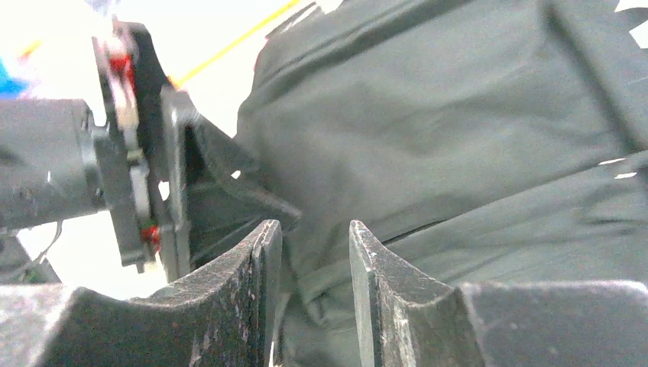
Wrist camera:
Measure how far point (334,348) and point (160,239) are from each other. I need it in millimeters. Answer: Best guess: 152 mm.
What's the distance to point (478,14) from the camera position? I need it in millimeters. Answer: About 228 mm from the camera.
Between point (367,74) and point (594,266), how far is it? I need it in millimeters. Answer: Roughly 197 mm.
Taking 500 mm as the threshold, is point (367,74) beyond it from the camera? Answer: No.
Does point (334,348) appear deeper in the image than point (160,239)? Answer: Yes.
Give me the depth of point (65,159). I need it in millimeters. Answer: About 130 mm from the camera.
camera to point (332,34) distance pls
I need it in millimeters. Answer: 257 mm or so.
